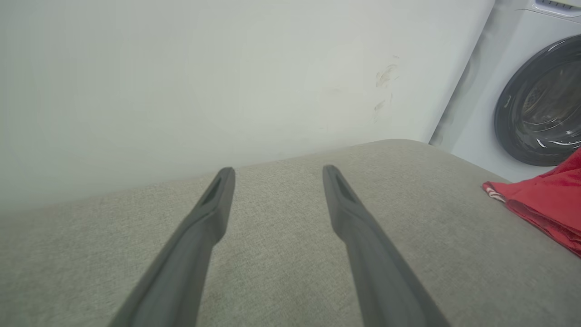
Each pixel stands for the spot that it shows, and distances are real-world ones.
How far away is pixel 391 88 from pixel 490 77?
1.355 feet

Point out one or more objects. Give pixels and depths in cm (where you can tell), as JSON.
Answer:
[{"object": "washing machine", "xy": [540, 104]}, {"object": "wall", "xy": [182, 68], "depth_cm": 36.2}]

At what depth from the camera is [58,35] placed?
0.266 meters

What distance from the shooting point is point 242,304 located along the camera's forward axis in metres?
0.149

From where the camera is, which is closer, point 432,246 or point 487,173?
point 432,246

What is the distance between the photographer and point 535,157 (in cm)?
73.2

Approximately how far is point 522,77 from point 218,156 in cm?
95.7

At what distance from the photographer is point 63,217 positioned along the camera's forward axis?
8.11 inches

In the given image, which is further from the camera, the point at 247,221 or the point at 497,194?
the point at 497,194

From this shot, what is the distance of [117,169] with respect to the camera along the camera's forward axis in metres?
0.374

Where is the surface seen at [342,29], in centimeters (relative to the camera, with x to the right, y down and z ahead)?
(11.8, -28.2, 49.7)

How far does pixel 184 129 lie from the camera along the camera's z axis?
40.7 centimetres

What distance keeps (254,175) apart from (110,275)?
0.187 meters

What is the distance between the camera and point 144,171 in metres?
0.399

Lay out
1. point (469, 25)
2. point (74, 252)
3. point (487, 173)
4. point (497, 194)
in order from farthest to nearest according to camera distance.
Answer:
1. point (469, 25)
2. point (487, 173)
3. point (497, 194)
4. point (74, 252)

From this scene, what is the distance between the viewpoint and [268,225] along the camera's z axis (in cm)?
21.6

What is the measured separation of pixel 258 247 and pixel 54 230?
0.183 meters

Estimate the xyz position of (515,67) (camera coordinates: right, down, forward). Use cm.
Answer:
(76.0, -29.2, 71.1)
